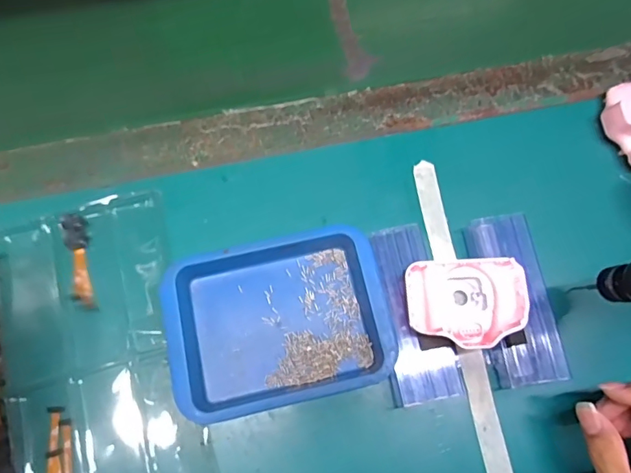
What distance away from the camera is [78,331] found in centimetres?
36.4

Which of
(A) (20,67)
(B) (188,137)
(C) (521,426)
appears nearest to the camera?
(C) (521,426)

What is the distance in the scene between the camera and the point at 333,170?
410 mm

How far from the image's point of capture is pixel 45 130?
2.098ft

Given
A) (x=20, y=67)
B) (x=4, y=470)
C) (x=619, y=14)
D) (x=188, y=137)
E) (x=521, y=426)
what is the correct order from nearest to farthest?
(x=4, y=470) < (x=521, y=426) < (x=188, y=137) < (x=20, y=67) < (x=619, y=14)

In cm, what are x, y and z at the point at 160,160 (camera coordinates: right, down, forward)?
(-13.2, -6.5, 40.9)

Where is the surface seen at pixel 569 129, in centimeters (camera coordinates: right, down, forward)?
(22.8, -9.6, 43.1)

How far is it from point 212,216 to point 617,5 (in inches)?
47.70

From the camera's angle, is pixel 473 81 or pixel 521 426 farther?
pixel 473 81

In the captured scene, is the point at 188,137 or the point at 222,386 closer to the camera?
the point at 222,386

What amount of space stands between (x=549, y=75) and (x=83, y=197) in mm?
424

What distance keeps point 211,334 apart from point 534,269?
248 millimetres

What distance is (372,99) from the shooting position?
43.1 cm

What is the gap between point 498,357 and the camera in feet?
1.176

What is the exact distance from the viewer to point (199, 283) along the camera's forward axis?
0.373m

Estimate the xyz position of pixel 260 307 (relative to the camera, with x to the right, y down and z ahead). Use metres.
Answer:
(-0.043, 0.055, 0.369)

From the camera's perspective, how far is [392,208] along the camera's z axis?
0.400 meters

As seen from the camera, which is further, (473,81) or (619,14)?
(619,14)

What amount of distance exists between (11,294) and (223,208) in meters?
0.172

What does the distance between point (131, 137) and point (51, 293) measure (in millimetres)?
145

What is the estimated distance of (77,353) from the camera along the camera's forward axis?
0.360m

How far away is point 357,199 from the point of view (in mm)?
402

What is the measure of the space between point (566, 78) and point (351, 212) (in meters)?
0.239
